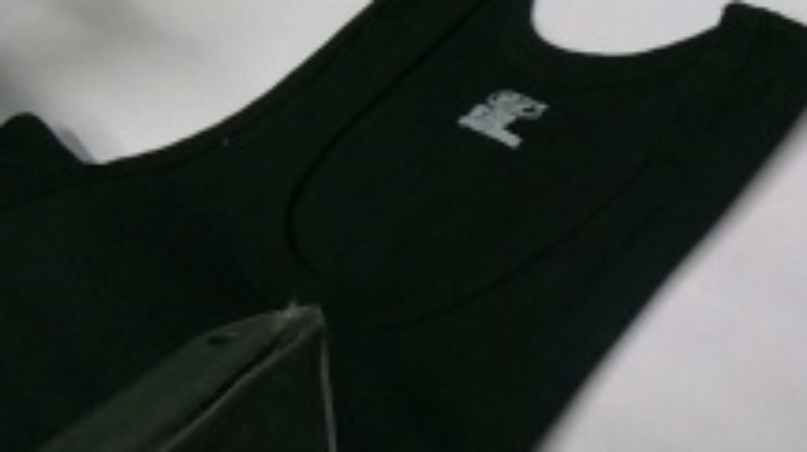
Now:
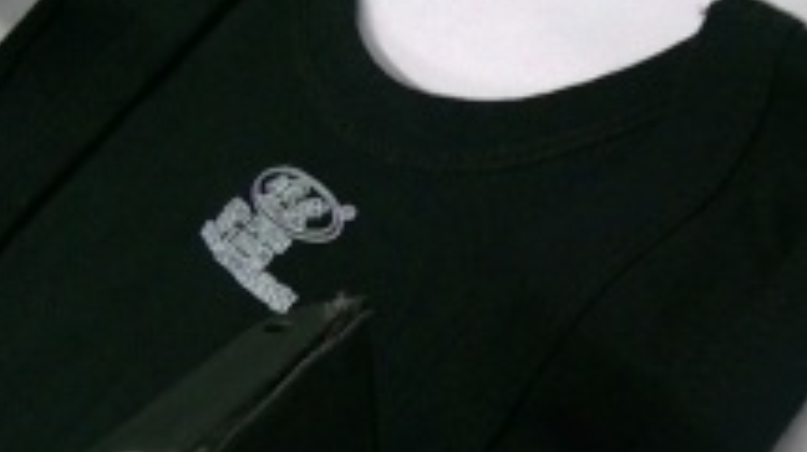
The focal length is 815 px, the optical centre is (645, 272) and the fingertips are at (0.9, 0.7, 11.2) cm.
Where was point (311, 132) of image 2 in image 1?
[517, 75]
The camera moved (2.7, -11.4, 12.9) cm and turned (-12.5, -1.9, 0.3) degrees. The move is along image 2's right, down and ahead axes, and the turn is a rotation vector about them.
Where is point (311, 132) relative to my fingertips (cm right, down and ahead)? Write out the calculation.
Same point in image 1: (517, 75)
Lens distortion: small
Without the rotation = (517, 75) rotated by (12.5, 1.9, -0.3) degrees = (534, -125)
Parallax in y = -125 − 132 = -257 px
Pixels from centre = -125 − 272 = -397 px
Depth = (focal length × move down − pixels from centre × move ahead) ÷ parallax = (815 × (-11.4) − (-397) × 12.9) ÷ (-257) = (-9291 − (-5121.3)) ÷ (-257) = -4169.7 ÷ (-257) = 16.2 cm
Right of the camera = (x − centre x) × depth ÷ focal length = (311 − 645) × 16.2 ÷ 815 = -6.6 cm
Down from the camera = (y − centre y) × depth ÷ focal length = (132 − 272) × 16.2 ÷ 815 = -2.8 cm
From the fingertips = (right, down, depth) − fingertips = (-6.6, -2.8, 16.2) − (0.9, 0.7, 11.2) = (-7.5, -3.5, 5.0) cm
Would closing now pinch that exact spot? no
